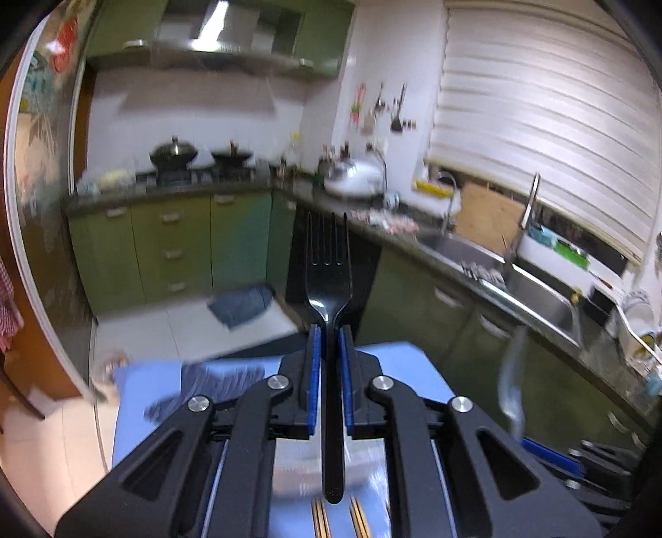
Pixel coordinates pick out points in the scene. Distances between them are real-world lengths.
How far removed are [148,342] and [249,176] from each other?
121.7 centimetres

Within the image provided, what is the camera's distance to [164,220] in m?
1.157

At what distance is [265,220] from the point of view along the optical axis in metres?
1.584

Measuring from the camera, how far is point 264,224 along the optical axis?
1.595 metres

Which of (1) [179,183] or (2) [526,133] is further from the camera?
(1) [179,183]

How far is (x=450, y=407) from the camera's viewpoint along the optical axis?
6.1 centimetres

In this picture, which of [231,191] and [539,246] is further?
[231,191]

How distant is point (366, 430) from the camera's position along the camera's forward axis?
6.1 cm

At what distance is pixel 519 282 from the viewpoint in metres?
0.792

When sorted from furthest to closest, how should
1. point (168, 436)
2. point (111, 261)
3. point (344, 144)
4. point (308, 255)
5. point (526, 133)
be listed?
point (344, 144) > point (111, 261) > point (526, 133) > point (308, 255) > point (168, 436)

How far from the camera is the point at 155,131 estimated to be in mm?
1248

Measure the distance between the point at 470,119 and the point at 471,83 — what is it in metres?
0.245

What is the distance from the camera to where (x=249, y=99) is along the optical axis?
1.554m

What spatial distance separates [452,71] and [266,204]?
4.762ft

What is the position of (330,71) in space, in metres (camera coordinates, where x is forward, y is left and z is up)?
(1.431, -0.019, 1.451)

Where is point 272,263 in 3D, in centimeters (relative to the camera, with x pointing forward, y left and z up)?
(170.2, 37.8, 5.4)

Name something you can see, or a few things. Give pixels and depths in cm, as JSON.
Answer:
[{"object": "blue-grey cloth", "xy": [219, 381], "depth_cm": 36.7}, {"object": "blurred spoon", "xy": [511, 385], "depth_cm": 58.8}, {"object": "steel sink", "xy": [538, 290], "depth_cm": 76.3}, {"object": "rice cooker", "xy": [356, 178], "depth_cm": 132.2}, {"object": "blue table", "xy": [414, 364], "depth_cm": 48.0}, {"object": "black plastic fork", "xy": [328, 269], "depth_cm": 13.8}]

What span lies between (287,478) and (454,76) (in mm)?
1793
